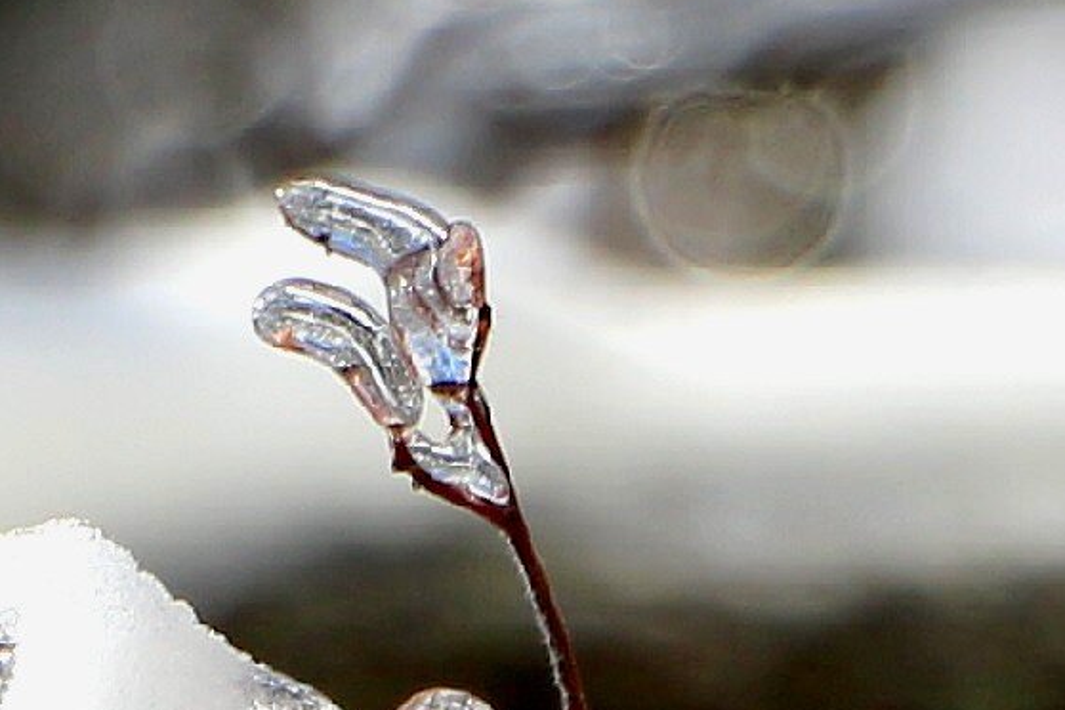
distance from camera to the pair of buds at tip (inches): 5
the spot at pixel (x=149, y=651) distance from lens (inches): 5
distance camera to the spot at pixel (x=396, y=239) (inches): 5
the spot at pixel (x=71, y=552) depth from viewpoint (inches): 5
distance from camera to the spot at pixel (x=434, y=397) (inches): 5
